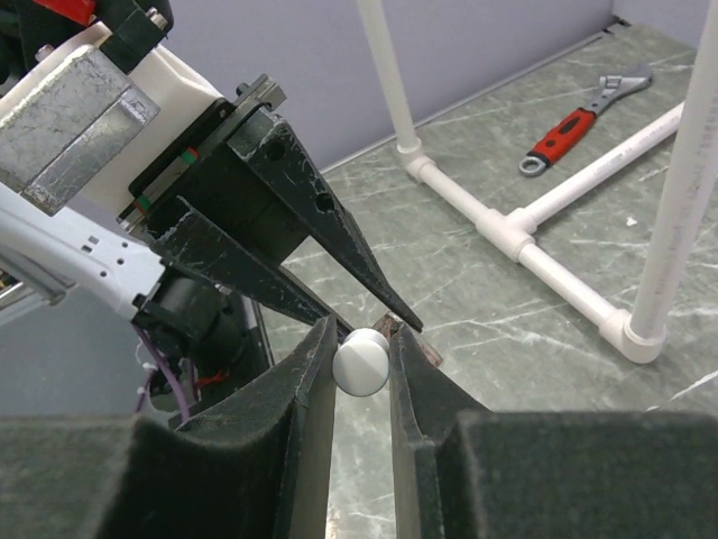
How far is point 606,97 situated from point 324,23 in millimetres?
397

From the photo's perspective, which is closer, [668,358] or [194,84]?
[194,84]

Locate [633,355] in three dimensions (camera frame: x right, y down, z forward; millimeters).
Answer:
(244, 76, 420)

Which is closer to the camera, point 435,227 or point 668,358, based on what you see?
point 668,358

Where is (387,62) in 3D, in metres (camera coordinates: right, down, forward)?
(0.033, -0.238, 0.557)

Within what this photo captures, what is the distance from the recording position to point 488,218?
0.56 meters

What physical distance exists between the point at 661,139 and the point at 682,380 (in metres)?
0.31

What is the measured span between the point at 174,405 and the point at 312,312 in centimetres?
41.6

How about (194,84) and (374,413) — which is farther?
(374,413)

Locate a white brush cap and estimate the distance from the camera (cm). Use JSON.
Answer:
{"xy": [359, 362], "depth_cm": 13.0}

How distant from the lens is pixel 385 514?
43.1 centimetres

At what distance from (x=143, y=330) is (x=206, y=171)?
14.67 inches

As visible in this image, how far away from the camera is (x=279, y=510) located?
6.4 centimetres

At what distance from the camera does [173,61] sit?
16.9 centimetres

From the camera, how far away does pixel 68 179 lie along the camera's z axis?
127mm

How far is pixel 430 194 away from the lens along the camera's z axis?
0.66 metres

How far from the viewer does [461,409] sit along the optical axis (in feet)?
0.26

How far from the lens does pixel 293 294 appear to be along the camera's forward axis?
0.21 metres
